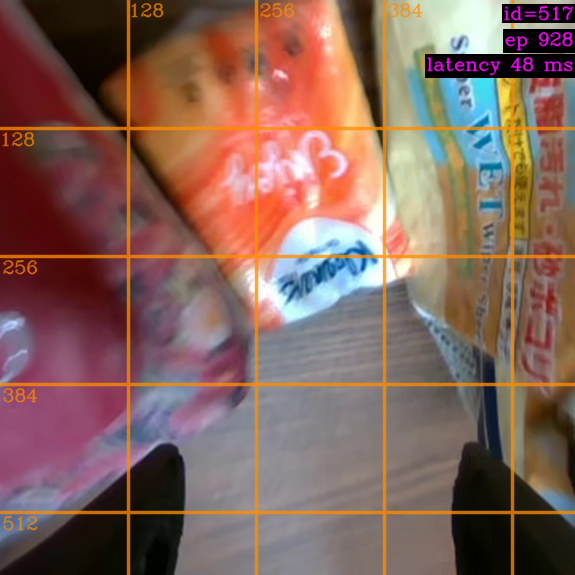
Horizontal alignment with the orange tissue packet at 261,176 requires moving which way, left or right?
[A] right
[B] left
[B]
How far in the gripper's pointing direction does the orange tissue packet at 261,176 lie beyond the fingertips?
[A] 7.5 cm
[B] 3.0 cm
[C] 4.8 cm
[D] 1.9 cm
[C]
